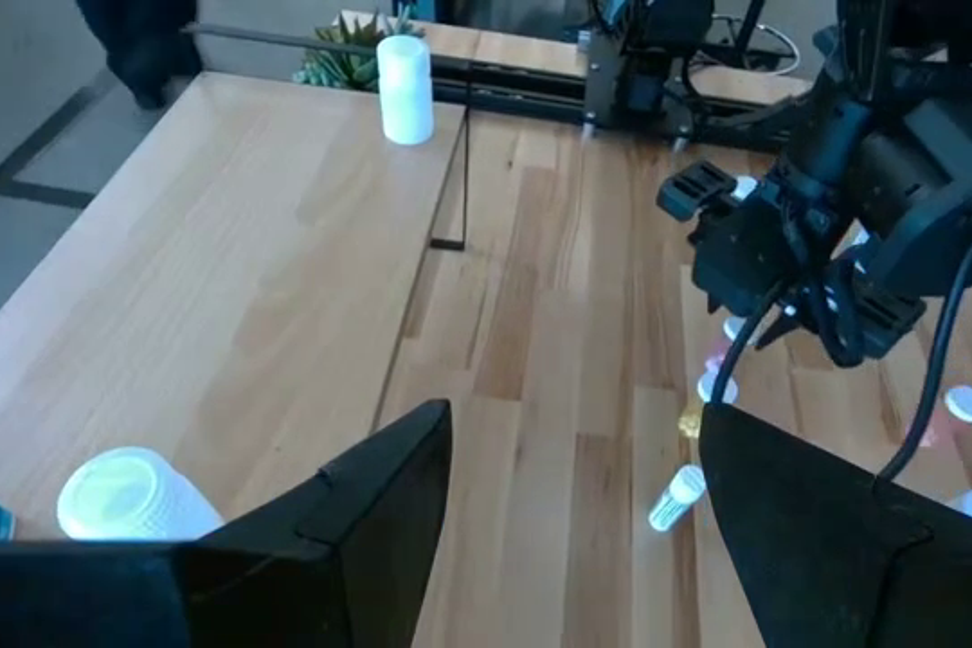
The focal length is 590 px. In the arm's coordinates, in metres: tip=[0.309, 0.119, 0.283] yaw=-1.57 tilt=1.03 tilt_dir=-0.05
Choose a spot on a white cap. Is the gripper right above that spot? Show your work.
White cap: at (965, 398)
Where the gripper would land: below the picture
Gap right in the picture ~ 0.319 m
Gap up in the picture ~ 0.167 m
Picture right, in the arm's axes = (cos(yaw), sin(yaw)) = (cos(-1.57), sin(-1.57)) = (0.001, -1.000)
Picture up, in the arm's axes = (-sin(yaw), cos(yaw)) = (1.000, 0.001)
Move = gap right * picture right + gap up * picture up = 0.319 * (0.001, -1.000) + 0.167 * (1.000, 0.001) = (0.167, -0.319) m
Target = tip + move = (0.309, 0.119) + (0.167, -0.319) = (0.476, -0.200) m
Length of the move = sqrt(0.167**2 + (-0.319)**2) = 0.360 m
Lined up (within 0.02 m)? 0.360 >= 0.02, so no
